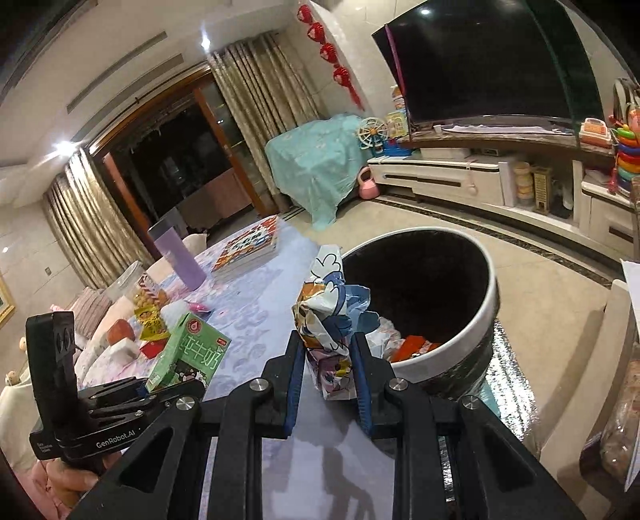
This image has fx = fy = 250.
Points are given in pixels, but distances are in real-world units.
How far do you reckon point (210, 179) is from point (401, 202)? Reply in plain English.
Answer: roughly 290 cm
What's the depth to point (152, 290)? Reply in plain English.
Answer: Close to 54 cm.
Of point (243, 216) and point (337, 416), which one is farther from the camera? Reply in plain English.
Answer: The farther one is point (243, 216).
